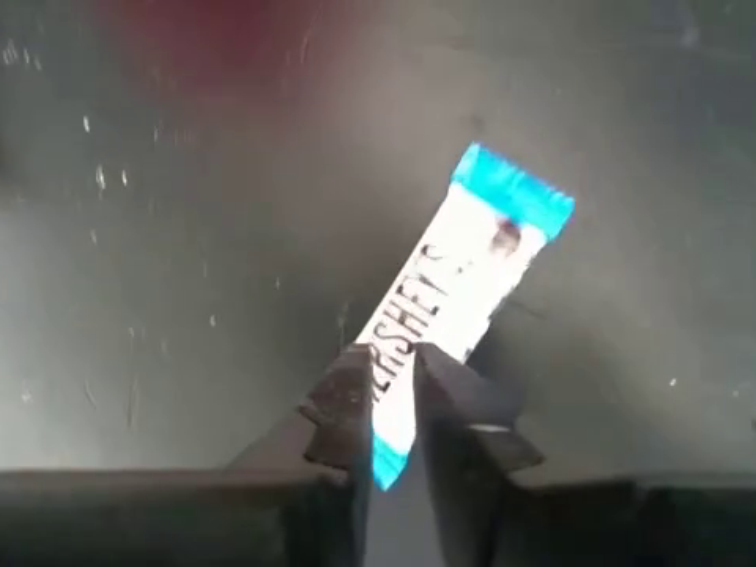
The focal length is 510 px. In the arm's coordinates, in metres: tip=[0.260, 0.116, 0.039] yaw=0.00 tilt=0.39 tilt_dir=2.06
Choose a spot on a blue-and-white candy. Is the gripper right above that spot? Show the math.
Blue-and-white candy: pixel (451, 307)
Where the gripper would land: (411, 339)
Offset right in the picture ≈ 0.012 m
Offset up in the picture ≈ 0.013 m
Picture right, in the arm's axes = (cos(yaw), sin(yaw)) = (cos(0.00), sin(0.00)) = (1.000, 0.000)
Picture up, in the arm's axes = (-sin(yaw), cos(yaw)) = (0.000, 1.000)
Move = offset right * picture right + offset up * picture up = 0.012 * (1.000, 0.000) + 0.013 * (0.000, 1.000) = (0.012, 0.013) m
New position = tip + move = (0.260, 0.116) + (0.012, 0.013) = (0.272, 0.129) m
Distance to move = sqrt(0.012^2 + 0.013^2) = 0.018 m
Lined up (within 0.02 m)? 0.018 < 0.02, so yes
